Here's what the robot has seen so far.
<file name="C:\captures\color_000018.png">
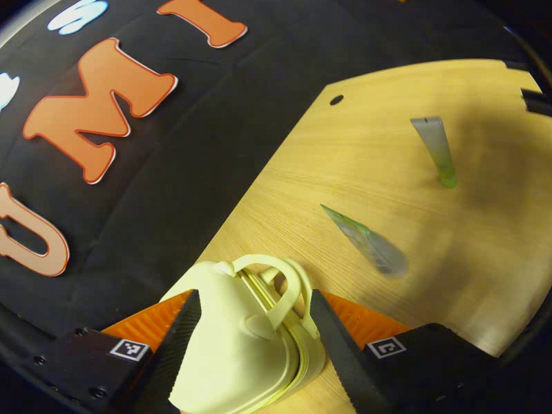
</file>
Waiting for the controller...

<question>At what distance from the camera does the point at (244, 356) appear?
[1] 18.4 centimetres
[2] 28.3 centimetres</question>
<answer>[1] 18.4 centimetres</answer>
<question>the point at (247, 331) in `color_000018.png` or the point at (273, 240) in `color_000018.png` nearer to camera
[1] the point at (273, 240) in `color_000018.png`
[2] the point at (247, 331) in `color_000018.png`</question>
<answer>[2] the point at (247, 331) in `color_000018.png`</answer>
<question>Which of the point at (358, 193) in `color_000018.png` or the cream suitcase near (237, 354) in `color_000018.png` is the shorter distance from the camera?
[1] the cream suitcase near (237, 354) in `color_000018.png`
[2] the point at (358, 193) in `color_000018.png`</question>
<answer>[1] the cream suitcase near (237, 354) in `color_000018.png`</answer>
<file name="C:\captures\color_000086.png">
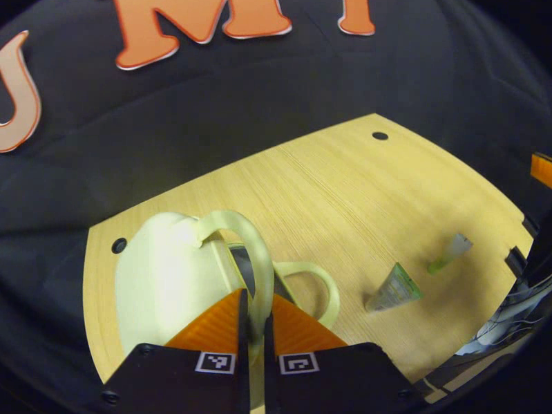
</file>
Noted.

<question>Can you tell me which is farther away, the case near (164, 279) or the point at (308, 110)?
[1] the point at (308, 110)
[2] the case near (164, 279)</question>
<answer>[1] the point at (308, 110)</answer>
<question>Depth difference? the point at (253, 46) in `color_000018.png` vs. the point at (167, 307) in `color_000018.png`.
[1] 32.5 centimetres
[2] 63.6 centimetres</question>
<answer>[1] 32.5 centimetres</answer>
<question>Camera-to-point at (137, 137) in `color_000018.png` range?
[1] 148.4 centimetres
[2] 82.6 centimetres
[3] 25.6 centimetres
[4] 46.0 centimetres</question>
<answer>[4] 46.0 centimetres</answer>
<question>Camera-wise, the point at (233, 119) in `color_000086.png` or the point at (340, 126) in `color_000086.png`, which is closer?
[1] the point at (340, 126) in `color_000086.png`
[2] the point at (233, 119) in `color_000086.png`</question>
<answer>[2] the point at (233, 119) in `color_000086.png`</answer>
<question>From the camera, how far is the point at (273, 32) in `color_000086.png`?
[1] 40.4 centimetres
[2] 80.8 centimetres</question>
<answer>[1] 40.4 centimetres</answer>
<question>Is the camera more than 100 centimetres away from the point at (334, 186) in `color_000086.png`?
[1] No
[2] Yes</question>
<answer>[1] No</answer>
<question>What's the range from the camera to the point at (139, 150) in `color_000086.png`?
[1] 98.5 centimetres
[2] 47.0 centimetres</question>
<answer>[2] 47.0 centimetres</answer>
